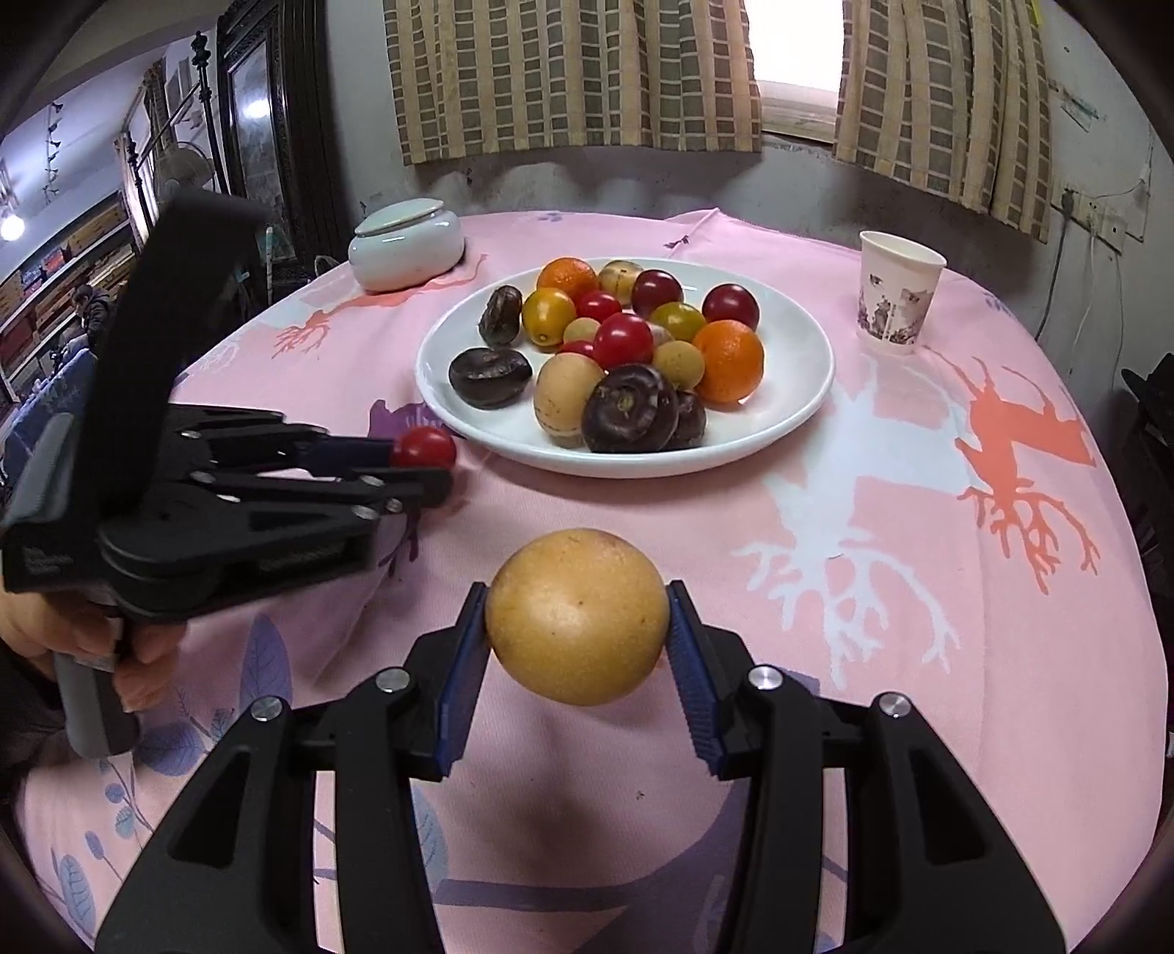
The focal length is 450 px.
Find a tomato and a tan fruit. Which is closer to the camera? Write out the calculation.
Tomato: at (424, 448), depth ~ 18.9 cm
Tan fruit: at (578, 615), depth ~ 9.5 cm
Depths: 9.5 < 18.9
Answer: tan fruit
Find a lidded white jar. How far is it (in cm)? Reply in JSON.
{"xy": [405, 245], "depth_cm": 40.6}
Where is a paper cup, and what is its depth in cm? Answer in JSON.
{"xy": [899, 292], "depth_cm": 24.2}
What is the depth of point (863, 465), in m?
0.201
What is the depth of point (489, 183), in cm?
100.3
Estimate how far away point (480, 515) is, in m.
0.205
